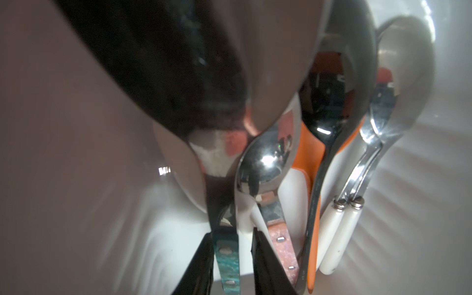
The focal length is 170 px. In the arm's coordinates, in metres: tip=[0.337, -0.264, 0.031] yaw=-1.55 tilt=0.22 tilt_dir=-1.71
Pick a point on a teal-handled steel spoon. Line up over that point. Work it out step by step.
Teal-handled steel spoon: pixel (226, 257)
Spot straight below the gripper: (234, 240)
Gap right in the picture ≈ -0.006 m
Gap up in the picture ≈ -0.002 m
Picture right, in the arm's axes = (cos(yaw), sin(yaw)) = (cos(-1.55), sin(-1.55)) = (0.021, -1.000)
Picture up, in the arm's axes = (-sin(yaw), cos(yaw)) = (1.000, 0.021)
Move = gap right · picture right + gap up · picture up = -0.006 · (0.021, -1.000) + (-0.002) · (1.000, 0.021) = (-0.002, 0.006) m
Target = tip + move = (0.337, -0.264) + (-0.002, 0.006) = (0.335, -0.258) m
Length of the move = √((-0.002)² + 0.006²) = 0.006 m
Lined up before moving (within 0.02 m)? 0.006 < 0.02, so yes
